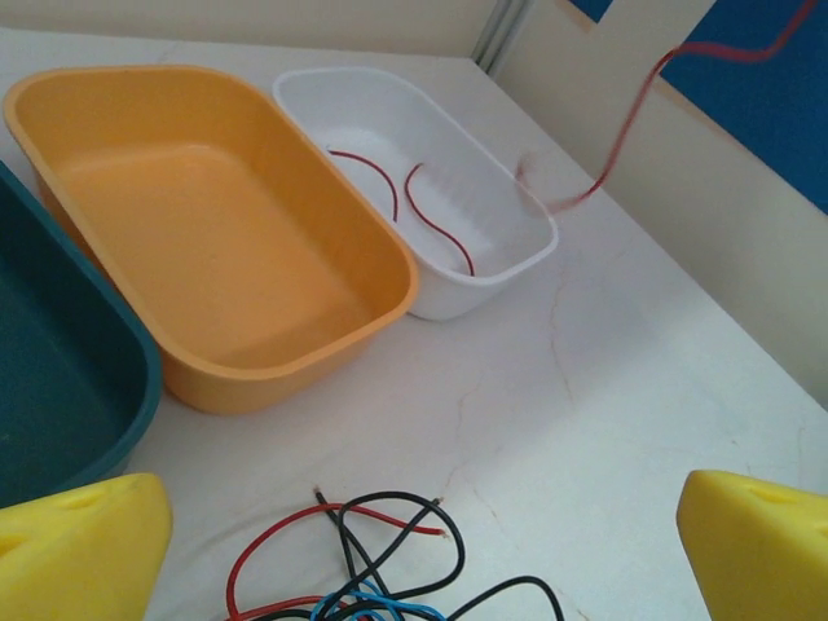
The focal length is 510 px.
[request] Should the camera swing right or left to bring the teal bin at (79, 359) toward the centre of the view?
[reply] Left
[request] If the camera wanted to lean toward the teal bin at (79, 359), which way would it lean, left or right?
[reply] Left
